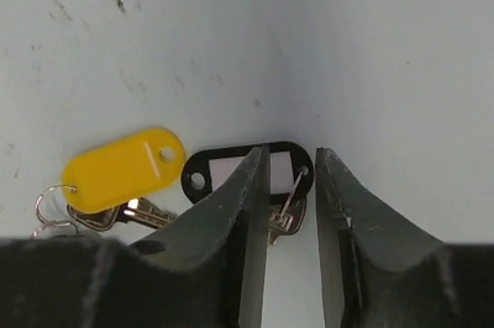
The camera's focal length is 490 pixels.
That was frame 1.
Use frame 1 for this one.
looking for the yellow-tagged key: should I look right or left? Left
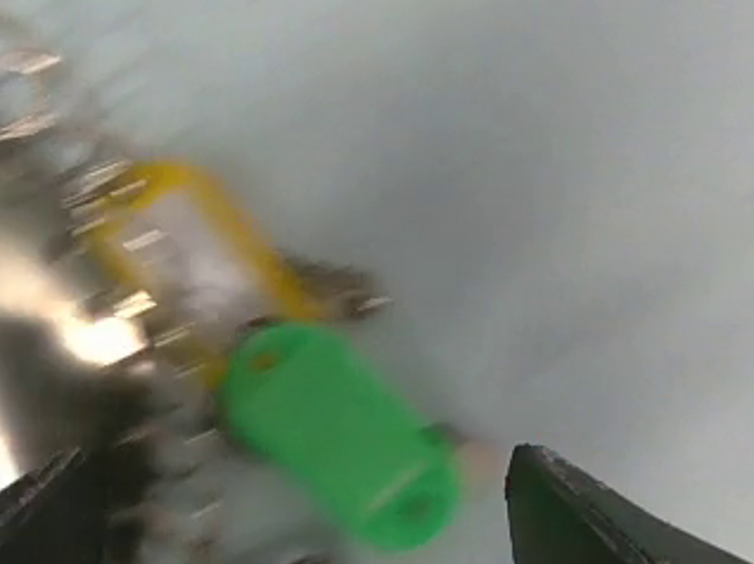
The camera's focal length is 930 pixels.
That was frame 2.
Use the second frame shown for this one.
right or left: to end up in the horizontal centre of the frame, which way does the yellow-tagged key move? Right
